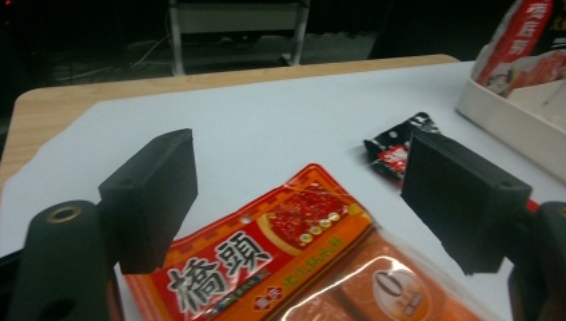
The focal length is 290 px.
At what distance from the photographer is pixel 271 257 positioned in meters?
0.204

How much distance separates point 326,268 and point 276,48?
7.165 feet

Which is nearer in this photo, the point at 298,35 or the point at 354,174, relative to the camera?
the point at 354,174

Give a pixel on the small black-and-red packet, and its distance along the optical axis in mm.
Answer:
[393,147], 319 mm

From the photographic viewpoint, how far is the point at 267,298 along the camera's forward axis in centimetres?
17.7

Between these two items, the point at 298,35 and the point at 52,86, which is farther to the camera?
the point at 298,35

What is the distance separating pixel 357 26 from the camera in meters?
2.555

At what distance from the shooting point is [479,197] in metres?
0.073

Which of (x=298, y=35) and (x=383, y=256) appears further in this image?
(x=298, y=35)

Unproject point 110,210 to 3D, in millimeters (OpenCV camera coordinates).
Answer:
(-41, 12, 68)

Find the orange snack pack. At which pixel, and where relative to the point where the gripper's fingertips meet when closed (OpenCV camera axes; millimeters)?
(301, 266), offset (8, 77, 91)

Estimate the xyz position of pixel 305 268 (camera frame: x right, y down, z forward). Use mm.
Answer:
(15, 73, 198)

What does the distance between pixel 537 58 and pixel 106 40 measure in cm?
163.5

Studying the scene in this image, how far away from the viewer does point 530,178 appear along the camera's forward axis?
0.331 m

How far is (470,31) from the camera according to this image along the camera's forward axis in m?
1.226

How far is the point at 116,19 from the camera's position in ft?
4.208

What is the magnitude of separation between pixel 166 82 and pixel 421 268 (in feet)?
1.224

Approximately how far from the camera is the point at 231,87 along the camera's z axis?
385mm

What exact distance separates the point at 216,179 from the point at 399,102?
0.978 feet

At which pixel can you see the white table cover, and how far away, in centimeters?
(267, 121), 34.0 centimeters
